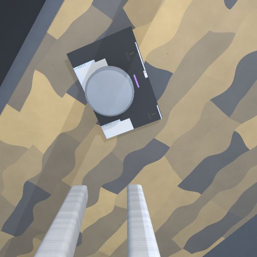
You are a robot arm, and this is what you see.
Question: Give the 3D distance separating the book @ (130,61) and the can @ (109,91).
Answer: About 6.8 cm.

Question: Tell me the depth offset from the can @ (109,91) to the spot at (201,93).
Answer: About 5.3 cm.

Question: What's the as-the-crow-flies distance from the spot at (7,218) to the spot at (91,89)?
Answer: About 40.9 cm.

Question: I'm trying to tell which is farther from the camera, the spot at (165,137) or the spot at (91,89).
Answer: The spot at (165,137).

